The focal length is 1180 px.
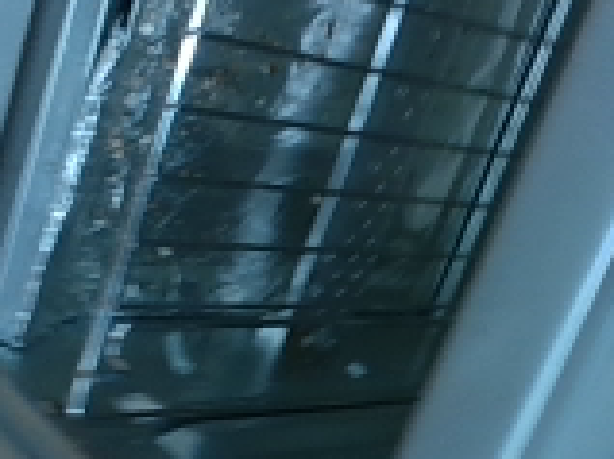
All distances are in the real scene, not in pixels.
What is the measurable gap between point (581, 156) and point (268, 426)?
16.6 cm

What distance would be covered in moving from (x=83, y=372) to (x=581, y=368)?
0.516 feet

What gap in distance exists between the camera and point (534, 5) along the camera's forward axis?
0.43 meters

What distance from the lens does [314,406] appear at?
37.4 centimetres

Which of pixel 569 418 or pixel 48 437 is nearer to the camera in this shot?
pixel 569 418

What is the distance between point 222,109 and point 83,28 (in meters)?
0.06

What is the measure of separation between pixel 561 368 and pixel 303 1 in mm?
180

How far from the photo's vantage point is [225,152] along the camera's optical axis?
379 mm

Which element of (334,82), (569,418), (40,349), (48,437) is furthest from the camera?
(334,82)

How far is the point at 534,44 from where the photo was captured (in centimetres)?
44.4

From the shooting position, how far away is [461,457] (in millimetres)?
238

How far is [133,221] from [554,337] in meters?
0.16

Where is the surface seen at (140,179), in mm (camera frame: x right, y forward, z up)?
(-48, 348, 14)

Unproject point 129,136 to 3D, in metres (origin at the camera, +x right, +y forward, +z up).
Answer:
(-0.050, 0.340, 0.026)

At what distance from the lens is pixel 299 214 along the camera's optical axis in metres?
0.41

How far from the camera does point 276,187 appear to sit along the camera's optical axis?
0.40 m

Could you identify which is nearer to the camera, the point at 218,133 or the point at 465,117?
the point at 218,133

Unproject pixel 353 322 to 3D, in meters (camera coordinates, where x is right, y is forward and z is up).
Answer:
(0.017, 0.447, -0.035)

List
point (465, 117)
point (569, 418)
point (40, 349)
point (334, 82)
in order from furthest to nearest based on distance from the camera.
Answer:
point (465, 117), point (334, 82), point (40, 349), point (569, 418)

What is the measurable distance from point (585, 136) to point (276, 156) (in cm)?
18.7

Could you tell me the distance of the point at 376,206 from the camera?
0.43 meters

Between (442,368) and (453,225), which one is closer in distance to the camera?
(442,368)

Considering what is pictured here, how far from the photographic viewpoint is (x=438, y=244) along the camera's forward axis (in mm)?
461
